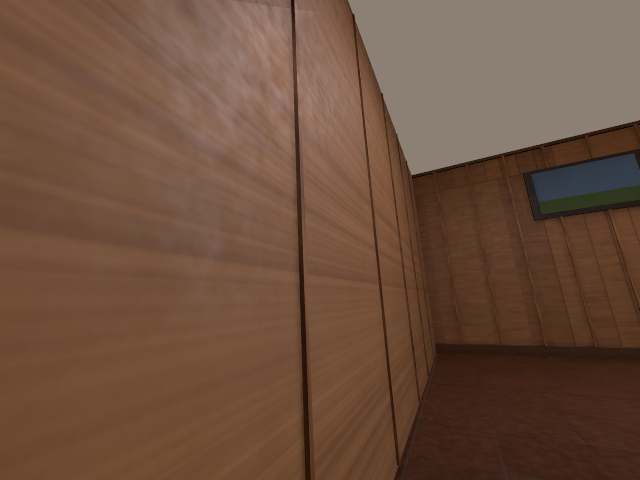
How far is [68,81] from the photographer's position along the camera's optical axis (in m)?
0.33

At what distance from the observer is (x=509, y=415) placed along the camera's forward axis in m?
1.86

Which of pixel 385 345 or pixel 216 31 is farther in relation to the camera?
pixel 385 345

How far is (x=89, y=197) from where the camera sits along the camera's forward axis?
1.078 ft

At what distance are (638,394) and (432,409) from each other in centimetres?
168.7

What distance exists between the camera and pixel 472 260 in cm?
413.0

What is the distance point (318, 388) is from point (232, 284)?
44.5cm

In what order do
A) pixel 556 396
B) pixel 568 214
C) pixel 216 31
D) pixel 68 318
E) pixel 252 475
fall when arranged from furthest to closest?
pixel 568 214 → pixel 556 396 → pixel 216 31 → pixel 252 475 → pixel 68 318

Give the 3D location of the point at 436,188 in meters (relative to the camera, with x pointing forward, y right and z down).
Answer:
(4.538, 2.003, -0.885)

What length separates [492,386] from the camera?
96.82 inches

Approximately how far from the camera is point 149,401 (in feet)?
1.17

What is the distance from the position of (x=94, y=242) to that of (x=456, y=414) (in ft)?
7.85

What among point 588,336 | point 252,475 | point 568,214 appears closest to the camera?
point 252,475

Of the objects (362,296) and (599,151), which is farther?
(599,151)

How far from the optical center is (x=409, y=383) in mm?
1908

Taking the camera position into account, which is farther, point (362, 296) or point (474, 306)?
point (474, 306)

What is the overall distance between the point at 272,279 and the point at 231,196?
21.7 centimetres

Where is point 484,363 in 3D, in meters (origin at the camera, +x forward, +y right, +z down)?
(3.296, 2.054, 1.542)

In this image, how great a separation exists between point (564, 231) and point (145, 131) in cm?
489.9

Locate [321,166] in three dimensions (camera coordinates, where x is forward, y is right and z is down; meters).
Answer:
(1.020, 0.006, -0.284)

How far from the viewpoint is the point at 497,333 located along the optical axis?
12.526 feet

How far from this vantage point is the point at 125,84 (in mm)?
389

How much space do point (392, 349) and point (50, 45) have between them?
174.6 centimetres
